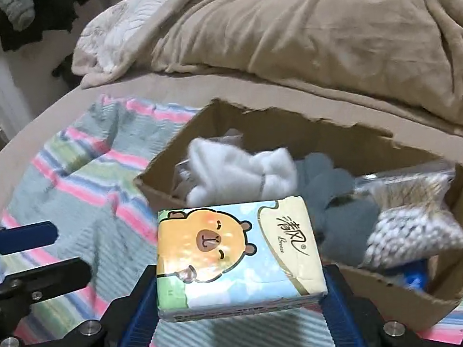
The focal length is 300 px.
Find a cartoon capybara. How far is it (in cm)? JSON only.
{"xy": [201, 244], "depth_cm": 11.3}
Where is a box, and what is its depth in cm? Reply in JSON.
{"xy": [357, 148], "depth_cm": 24.1}
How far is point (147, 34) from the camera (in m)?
0.558
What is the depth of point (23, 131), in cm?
56.8
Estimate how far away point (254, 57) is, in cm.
47.0
